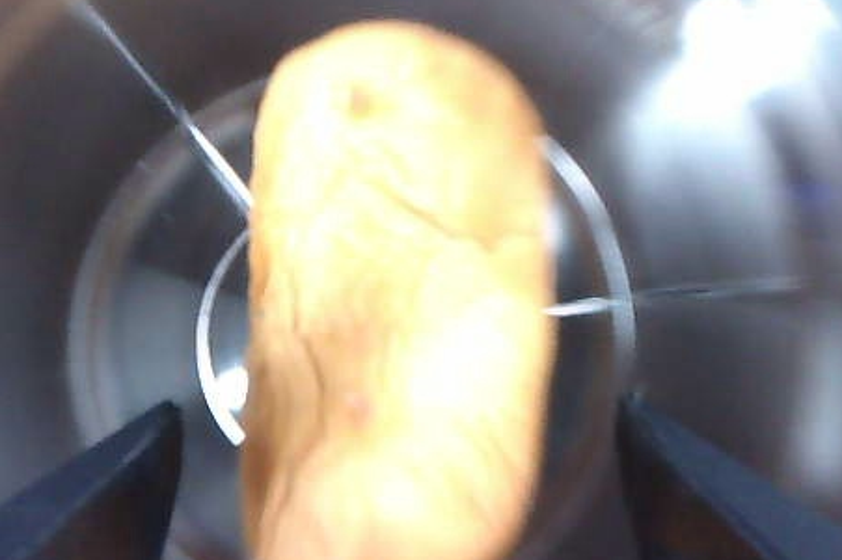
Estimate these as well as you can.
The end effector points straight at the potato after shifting 0 mm left and 12 mm up.
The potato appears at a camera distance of 120 mm.
